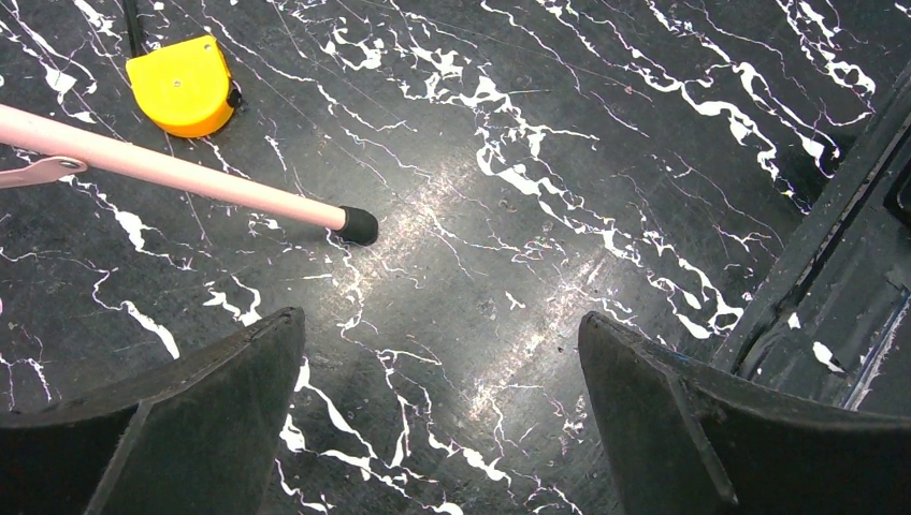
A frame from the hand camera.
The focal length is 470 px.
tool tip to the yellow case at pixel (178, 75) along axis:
19.0cm
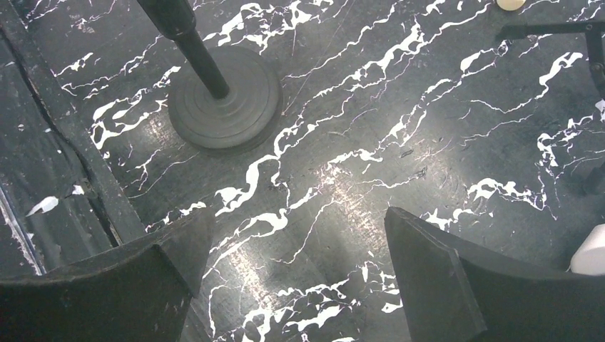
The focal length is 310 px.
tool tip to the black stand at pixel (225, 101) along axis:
14.6cm
